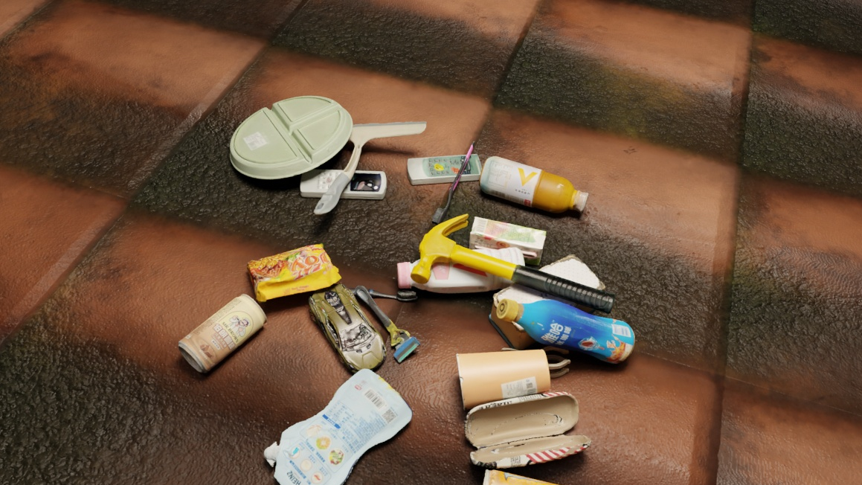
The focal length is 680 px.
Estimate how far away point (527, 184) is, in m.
1.164
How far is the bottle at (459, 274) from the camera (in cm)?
107.3
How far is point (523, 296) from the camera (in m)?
1.021
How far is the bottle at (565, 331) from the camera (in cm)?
97.4
